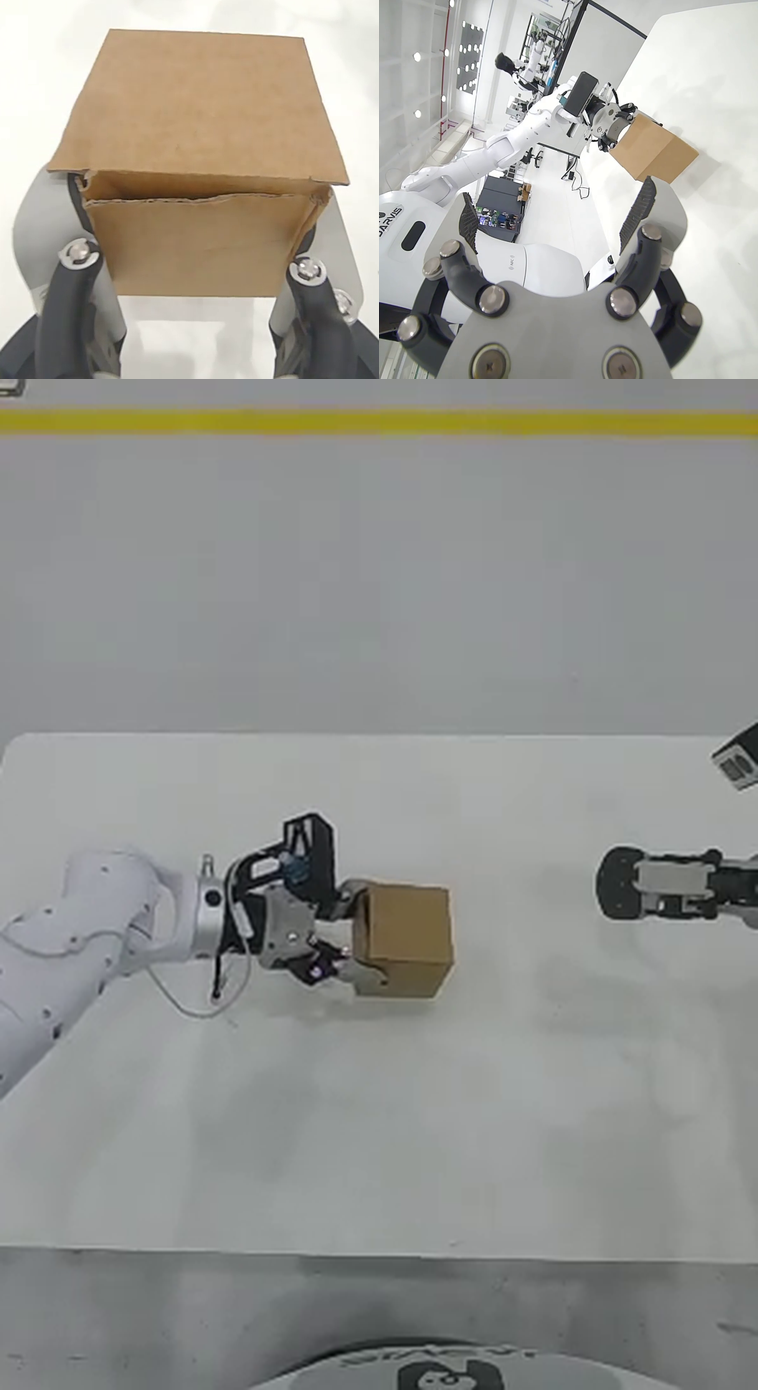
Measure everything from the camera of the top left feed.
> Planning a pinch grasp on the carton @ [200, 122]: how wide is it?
0.084 m
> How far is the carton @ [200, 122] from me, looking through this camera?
0.103 m
